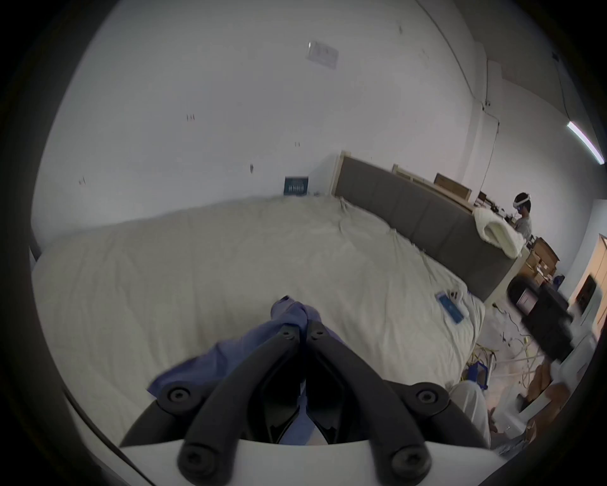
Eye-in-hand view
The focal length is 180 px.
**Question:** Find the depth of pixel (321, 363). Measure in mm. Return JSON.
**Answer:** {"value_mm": 69}

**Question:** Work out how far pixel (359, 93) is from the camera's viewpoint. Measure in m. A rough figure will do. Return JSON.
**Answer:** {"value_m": 0.94}

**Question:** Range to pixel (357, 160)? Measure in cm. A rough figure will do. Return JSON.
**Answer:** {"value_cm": 95}

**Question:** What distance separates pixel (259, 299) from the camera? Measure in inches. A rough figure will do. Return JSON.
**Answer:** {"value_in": 16}

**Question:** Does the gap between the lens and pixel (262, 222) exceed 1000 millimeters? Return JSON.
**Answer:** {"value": false}

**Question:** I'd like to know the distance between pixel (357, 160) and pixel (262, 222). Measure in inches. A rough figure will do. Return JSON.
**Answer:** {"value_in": 26}

